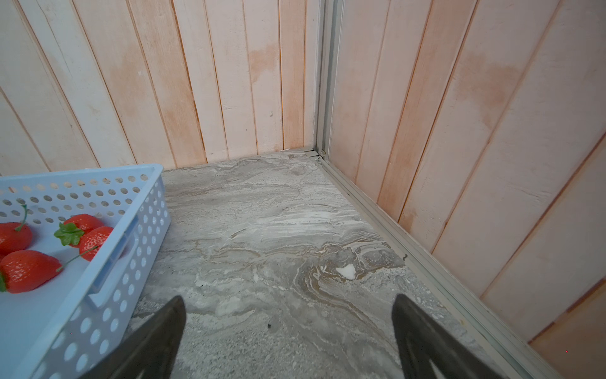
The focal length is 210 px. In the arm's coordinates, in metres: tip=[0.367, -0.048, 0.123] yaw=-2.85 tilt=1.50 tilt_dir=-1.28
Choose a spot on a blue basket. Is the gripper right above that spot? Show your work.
Blue basket: at (151, 197)
Going straight down, the gripper lands: below the picture
Offset right in the picture ≈ -0.162 m
Offset up in the picture ≈ 0.146 m
Picture right, in the arm's axes = (cos(yaw), sin(yaw)) = (cos(-2.85), sin(-2.85)) = (-0.958, -0.287)
Picture up, in the arm's axes = (-sin(yaw), cos(yaw)) = (0.287, -0.958)
Move = offset right × picture right + offset up × picture up = -0.162 × (-0.958, -0.287) + 0.146 × (0.287, -0.958) = (0.197, -0.093) m
New position = tip + move = (0.367, -0.048) + (0.197, -0.093) = (0.564, -0.141) m
Distance to move = √(0.197² + (-0.093)²) = 0.218 m
Lined up (within 0.02 m)? 0.218 ≥ 0.02, so no
